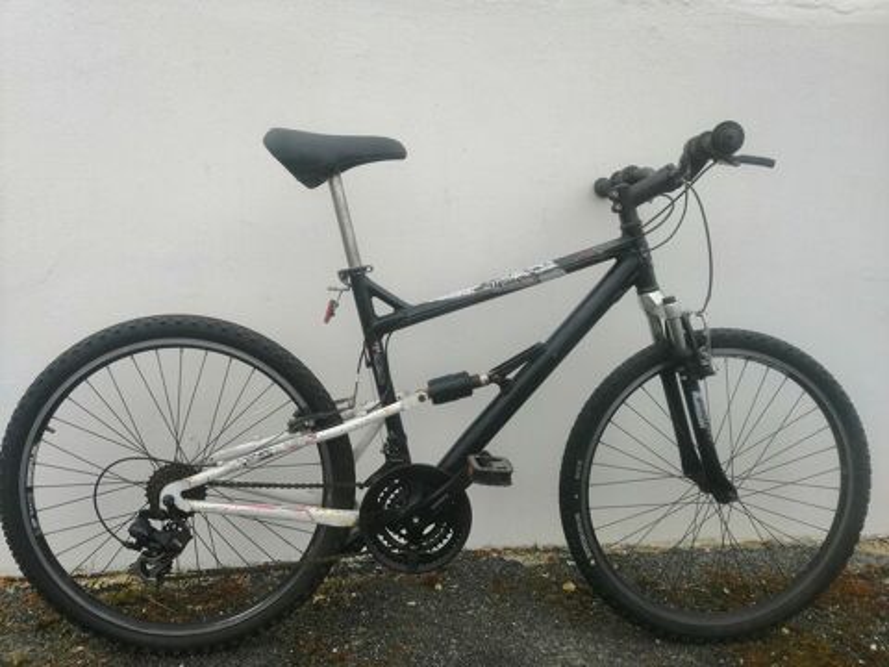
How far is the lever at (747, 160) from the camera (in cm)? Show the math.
Opposite edges: (725, 161), (776, 164)
Actual span ≈ 8.6 cm
Apparent span = √((776 - 725)² + (164 - 161)²) = 51 px
Focal length ≈ 690 px
Distance = focal length · actual span / apparent span = 690 · 8.6 / 51 = 116.4 cm
